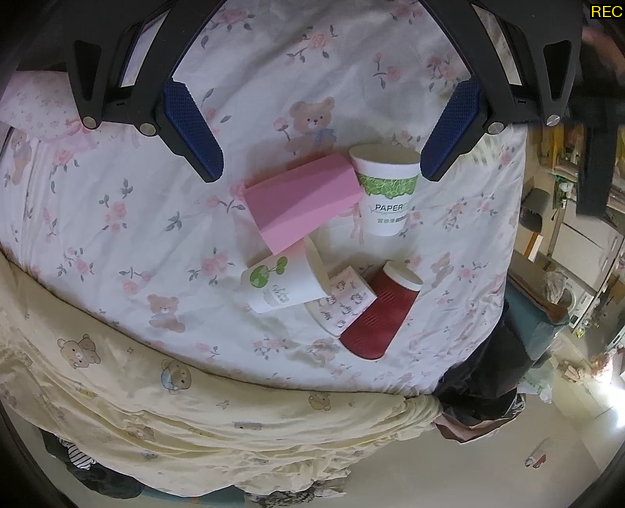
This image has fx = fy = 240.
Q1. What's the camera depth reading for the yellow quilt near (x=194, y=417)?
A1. 282mm

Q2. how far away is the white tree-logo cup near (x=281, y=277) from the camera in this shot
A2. 227mm

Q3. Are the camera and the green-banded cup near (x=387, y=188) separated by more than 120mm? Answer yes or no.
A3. yes

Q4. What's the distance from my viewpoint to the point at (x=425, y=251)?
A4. 342mm

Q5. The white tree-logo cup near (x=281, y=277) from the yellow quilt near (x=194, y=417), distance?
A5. 312mm

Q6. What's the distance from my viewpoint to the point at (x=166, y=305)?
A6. 243mm

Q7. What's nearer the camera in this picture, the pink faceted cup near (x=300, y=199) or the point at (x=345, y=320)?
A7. the pink faceted cup near (x=300, y=199)

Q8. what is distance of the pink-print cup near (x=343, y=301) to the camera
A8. 268mm

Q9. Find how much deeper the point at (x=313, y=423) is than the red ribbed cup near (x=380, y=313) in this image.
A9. 87mm

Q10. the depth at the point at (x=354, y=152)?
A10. 217mm

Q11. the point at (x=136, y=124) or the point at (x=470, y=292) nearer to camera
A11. the point at (x=136, y=124)

